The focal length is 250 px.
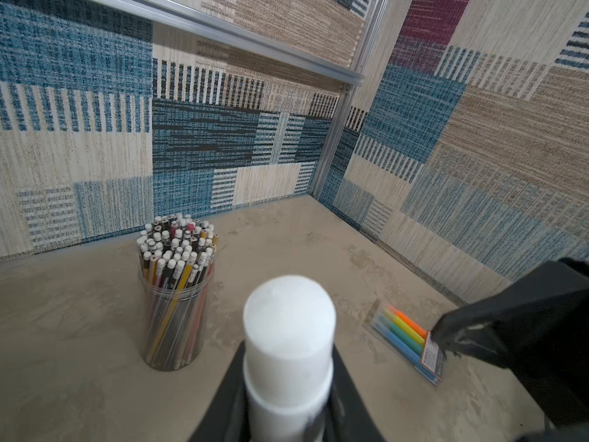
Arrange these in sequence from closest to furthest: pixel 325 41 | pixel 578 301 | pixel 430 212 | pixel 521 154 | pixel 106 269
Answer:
pixel 578 301
pixel 106 269
pixel 521 154
pixel 325 41
pixel 430 212

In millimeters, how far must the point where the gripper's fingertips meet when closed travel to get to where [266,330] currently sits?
45

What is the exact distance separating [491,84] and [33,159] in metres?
0.88

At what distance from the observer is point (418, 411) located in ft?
1.30

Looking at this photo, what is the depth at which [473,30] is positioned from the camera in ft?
1.82

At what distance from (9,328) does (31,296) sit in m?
0.05

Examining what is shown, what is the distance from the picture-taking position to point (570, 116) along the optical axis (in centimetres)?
48.9

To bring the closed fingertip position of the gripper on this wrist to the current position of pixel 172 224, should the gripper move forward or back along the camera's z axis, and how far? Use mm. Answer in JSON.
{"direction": "forward", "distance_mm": 174}

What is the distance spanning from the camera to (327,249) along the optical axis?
2.175 ft

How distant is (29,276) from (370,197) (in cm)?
80.3

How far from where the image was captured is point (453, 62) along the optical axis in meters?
0.59

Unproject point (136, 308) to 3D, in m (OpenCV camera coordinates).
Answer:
(-0.248, 0.127, 0.382)

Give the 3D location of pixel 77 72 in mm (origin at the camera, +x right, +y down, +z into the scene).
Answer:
(-319, -204, 348)

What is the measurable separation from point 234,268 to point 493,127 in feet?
2.12

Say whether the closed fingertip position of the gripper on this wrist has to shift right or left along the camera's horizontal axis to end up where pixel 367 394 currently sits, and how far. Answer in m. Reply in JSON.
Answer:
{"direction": "right", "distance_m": 0.116}

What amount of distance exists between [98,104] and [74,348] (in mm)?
337

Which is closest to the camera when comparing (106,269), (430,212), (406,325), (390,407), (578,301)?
(578,301)

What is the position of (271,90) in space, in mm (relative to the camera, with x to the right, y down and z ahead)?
(-59, -301, 599)

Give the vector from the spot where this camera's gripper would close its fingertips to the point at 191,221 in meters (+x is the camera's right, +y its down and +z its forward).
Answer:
(-0.114, -0.047, 0.183)

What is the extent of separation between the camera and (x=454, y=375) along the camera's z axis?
0.47 meters

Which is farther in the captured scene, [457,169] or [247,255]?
[457,169]

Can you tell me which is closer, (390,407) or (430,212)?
(390,407)

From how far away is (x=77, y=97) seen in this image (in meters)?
0.36

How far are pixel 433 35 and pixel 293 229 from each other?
57.1cm

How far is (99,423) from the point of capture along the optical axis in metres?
0.27

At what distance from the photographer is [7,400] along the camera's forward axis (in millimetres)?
263

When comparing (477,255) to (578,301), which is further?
(477,255)
